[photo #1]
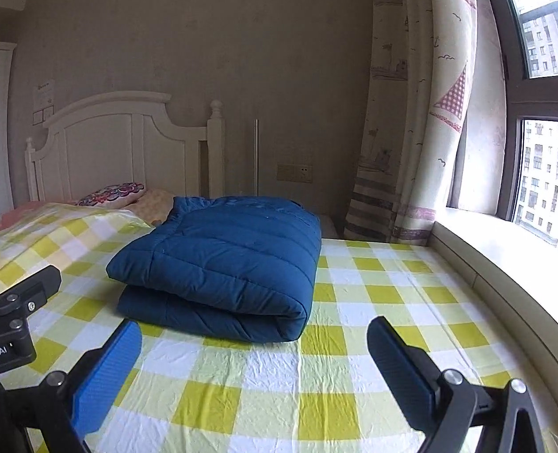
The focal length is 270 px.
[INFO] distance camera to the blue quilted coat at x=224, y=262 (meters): 0.285
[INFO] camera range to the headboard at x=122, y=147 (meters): 1.212
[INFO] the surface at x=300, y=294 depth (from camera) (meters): 0.278
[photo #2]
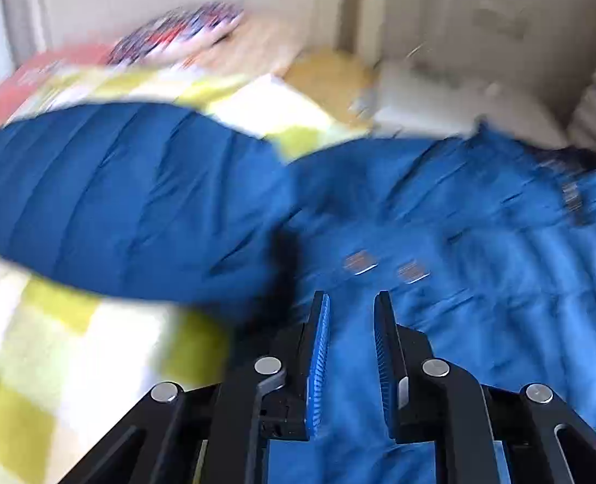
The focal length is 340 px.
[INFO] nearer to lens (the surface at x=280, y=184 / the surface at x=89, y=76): surface at x=280, y=184
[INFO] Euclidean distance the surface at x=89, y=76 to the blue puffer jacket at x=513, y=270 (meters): 0.493
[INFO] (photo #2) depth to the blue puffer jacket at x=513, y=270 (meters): 0.195
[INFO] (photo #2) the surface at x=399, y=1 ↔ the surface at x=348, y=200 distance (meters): 0.819
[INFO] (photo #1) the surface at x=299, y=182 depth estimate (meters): 1.275
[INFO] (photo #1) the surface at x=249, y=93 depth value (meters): 1.153
